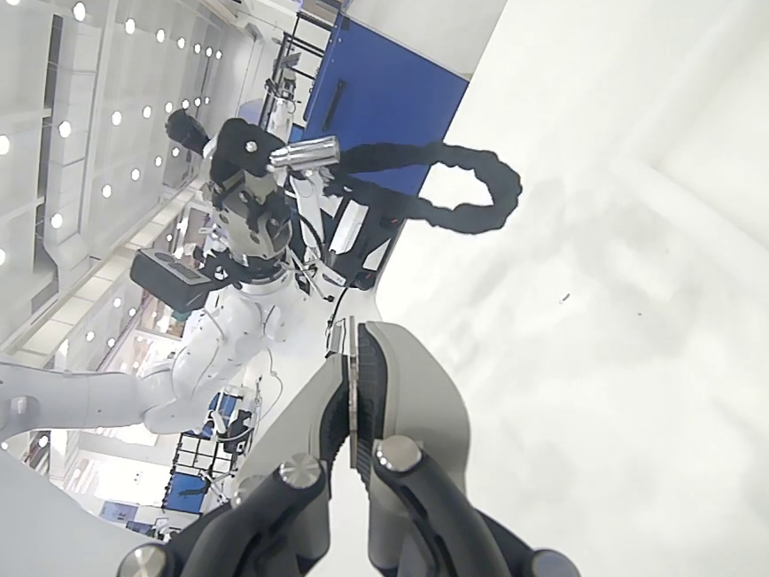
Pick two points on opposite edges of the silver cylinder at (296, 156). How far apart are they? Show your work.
True size ≈ 5.6 cm
Opposite edges: (270, 162), (340, 149)
Size in pixels = sqrt((340 - 270)^2 + (162 - 149)^2) = 71 px
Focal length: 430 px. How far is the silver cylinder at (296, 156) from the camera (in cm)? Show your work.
Distance from the camera = focal length * true size / size in pixels = 430 * 5.6 / 71 = 33.9 cm
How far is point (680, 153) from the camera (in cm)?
29.6
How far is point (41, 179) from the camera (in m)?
4.647
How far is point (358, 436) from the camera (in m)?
0.114
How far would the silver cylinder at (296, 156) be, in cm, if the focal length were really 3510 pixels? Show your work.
Distance from the camera = focal length * true size / size in pixels = 3510 * 5.6 / 71 = 276.8 cm
